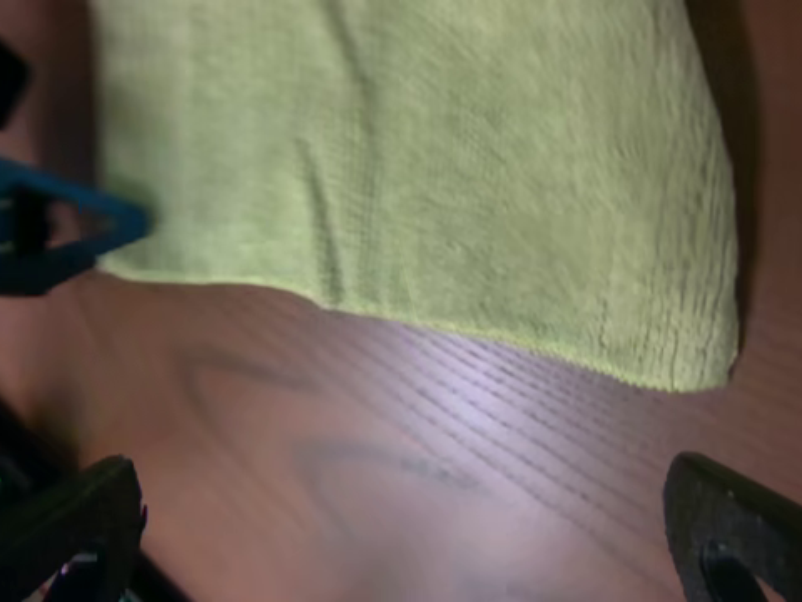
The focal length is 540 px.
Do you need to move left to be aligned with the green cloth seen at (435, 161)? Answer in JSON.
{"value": false}

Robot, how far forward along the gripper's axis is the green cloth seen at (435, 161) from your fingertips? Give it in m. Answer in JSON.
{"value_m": 0.124}

